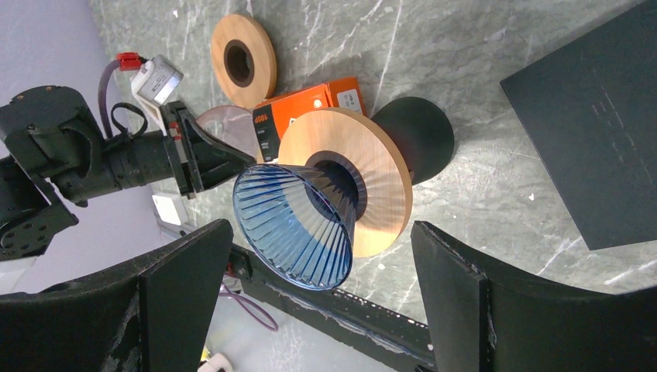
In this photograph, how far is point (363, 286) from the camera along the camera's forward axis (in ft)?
1.65

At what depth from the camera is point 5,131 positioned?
0.26 meters

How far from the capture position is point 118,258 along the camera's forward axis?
0.85 metres

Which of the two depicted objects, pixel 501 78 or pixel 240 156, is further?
pixel 240 156

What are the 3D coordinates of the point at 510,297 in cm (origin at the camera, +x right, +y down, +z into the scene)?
(3.5, 2.3, 6.7)

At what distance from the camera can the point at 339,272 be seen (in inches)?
8.55

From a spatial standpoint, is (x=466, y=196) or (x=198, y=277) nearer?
(x=198, y=277)

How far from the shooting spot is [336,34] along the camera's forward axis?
0.37 meters

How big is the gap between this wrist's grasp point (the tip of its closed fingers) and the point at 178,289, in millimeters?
66

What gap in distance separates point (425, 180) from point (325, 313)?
13.01 inches

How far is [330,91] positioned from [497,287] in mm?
294

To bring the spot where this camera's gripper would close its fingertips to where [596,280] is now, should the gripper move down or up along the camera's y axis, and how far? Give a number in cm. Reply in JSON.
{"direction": "down", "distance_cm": 6.9}

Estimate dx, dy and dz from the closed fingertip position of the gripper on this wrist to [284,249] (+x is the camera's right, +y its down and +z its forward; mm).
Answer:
(-32, 30, 104)

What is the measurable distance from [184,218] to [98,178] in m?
0.48

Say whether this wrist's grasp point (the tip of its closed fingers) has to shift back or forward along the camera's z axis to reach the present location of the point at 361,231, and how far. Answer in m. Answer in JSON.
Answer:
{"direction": "forward", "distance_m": 0.108}

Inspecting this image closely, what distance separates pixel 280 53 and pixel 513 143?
296 millimetres

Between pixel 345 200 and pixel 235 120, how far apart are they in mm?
362

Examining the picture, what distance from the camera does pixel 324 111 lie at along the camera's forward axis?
237 mm

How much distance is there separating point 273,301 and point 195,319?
0.60 m

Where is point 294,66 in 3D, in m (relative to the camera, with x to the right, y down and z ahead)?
(-0.051, -0.150, 0.425)

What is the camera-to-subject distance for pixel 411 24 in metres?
0.32

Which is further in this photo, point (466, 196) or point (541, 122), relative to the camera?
point (466, 196)

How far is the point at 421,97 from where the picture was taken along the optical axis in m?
0.34

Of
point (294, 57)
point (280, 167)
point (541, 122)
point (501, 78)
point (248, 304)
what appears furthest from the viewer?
point (248, 304)

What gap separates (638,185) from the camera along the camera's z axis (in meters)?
0.24

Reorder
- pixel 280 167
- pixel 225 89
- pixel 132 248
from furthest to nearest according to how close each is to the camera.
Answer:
pixel 132 248 > pixel 225 89 > pixel 280 167

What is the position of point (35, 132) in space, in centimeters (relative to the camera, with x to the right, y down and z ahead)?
(-24.4, -4.3, 27.1)
